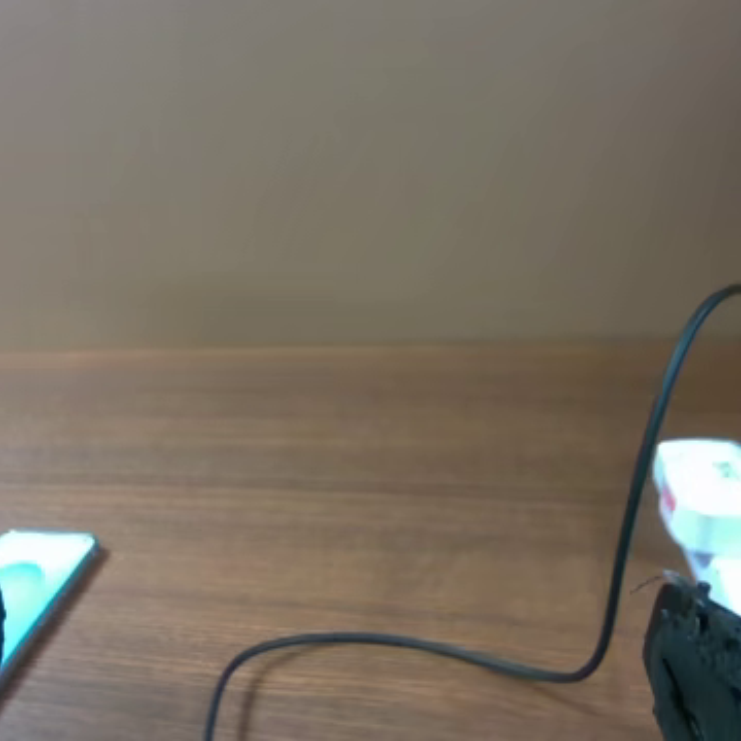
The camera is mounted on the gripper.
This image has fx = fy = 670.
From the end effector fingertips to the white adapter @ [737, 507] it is 29 centimeters.
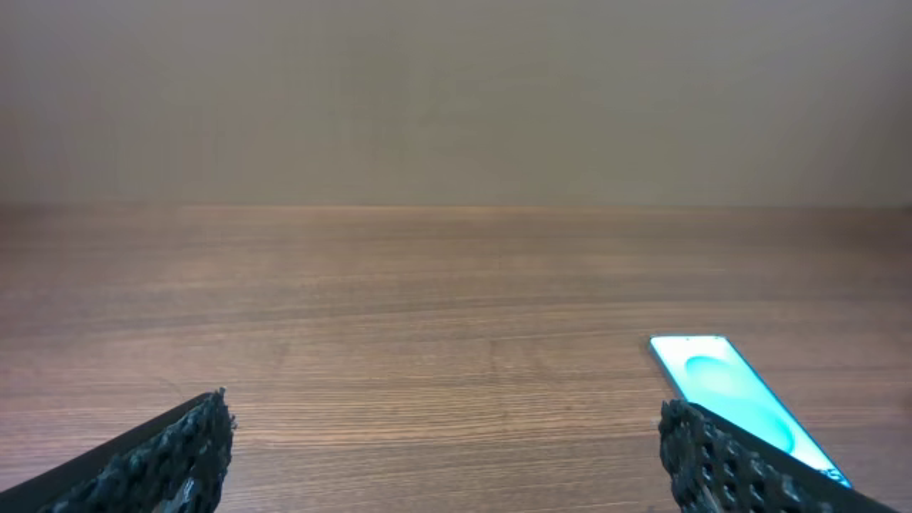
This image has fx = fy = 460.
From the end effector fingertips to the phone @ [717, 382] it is 33 centimeters.
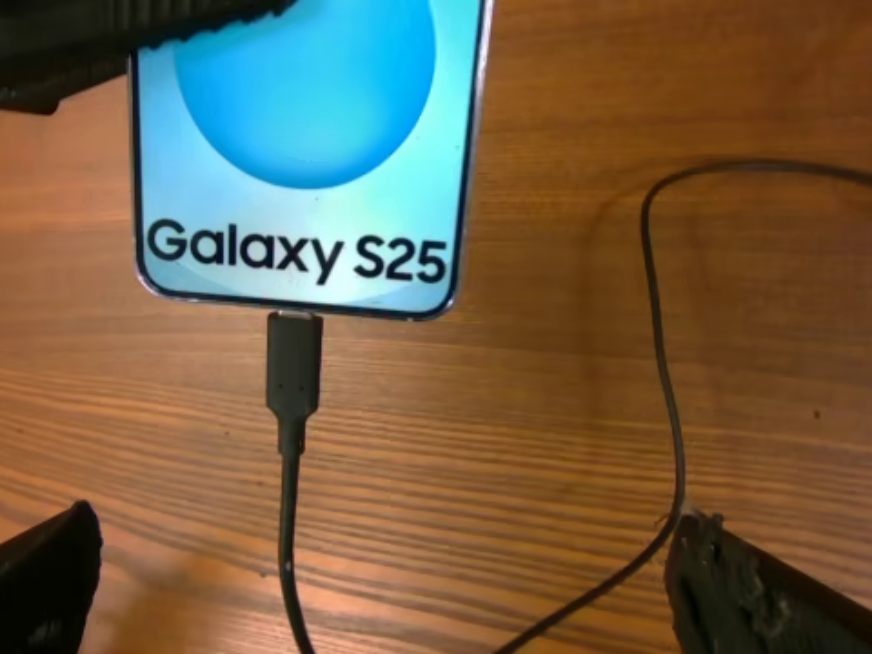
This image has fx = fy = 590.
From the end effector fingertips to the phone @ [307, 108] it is 8 centimeters.
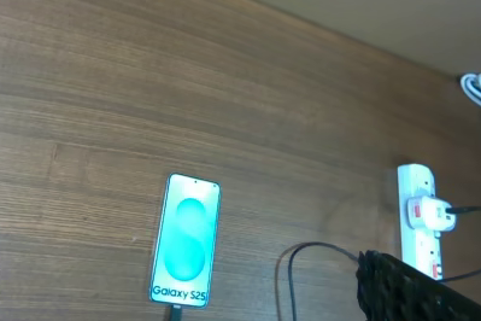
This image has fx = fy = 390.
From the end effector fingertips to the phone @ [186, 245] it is 38 centimeters.
